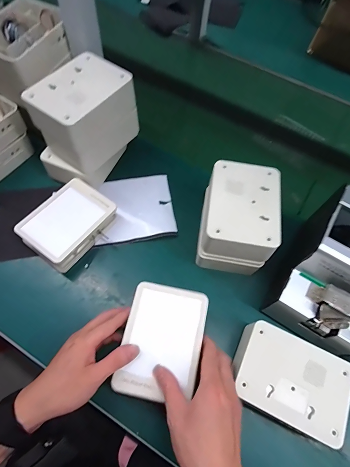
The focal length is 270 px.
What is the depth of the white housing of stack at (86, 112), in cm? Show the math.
Opposite edges: (44, 140), (133, 82)
Real size ≈ 17.6 cm
Size in the image = √((133 − 44)² + (140 − 82)²) = 106 px
Depth = focal length × real size / size in the image = 270 × 17.6 / 106 = 44.8 cm
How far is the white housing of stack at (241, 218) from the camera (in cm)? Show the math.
Opposite edges: (241, 162), (241, 260)
Real size ≈ 14.9 cm
Size in the image = 260 − 162 = 98 px
Depth = focal length × real size / size in the image = 270 × 14.9 / 98 = 41.1 cm
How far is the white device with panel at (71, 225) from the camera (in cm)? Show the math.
Opposite edges: (36, 253), (99, 192)
Real size ≈ 15.0 cm
Size in the image = √((99 − 36)² + (253 − 192)²) = 88 px
Depth = focal length × real size / size in the image = 270 × 15.0 / 88 = 46.0 cm
